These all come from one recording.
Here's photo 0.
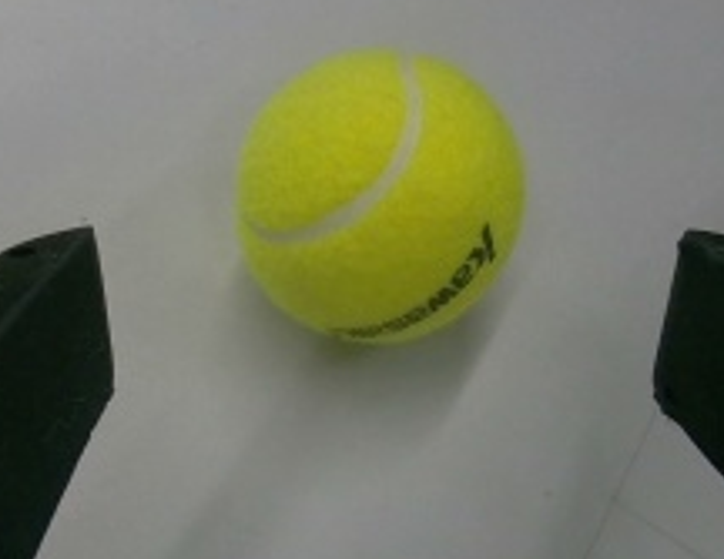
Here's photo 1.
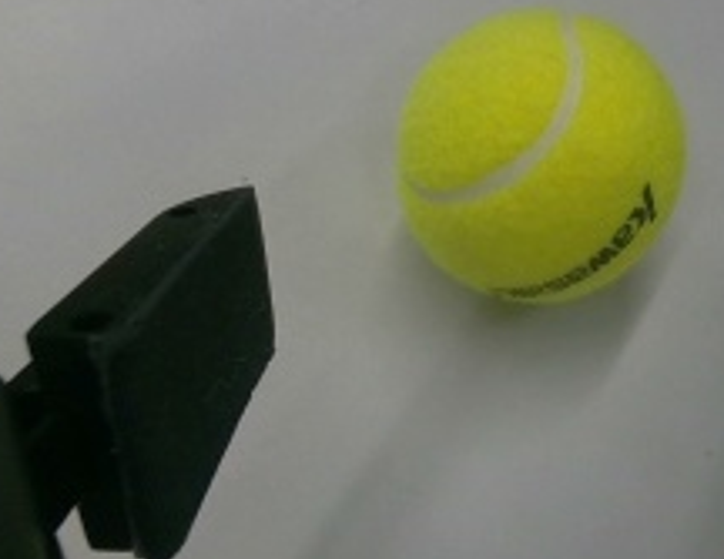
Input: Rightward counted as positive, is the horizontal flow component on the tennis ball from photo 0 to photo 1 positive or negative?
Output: Positive.
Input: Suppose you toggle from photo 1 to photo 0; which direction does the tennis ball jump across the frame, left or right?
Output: Left.
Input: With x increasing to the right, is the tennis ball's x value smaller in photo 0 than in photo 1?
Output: Yes.
